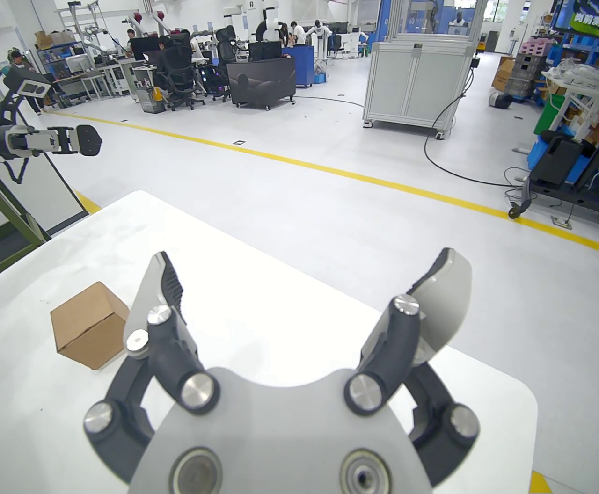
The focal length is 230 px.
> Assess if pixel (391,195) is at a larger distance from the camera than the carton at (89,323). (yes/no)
Yes.
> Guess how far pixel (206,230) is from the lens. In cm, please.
54.1 centimetres.
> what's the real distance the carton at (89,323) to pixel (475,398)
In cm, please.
53.5 centimetres.
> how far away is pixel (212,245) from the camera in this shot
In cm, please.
50.6 centimetres.
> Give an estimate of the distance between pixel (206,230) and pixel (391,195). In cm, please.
151.9 centimetres.
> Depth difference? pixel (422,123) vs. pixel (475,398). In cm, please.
215.4 centimetres.
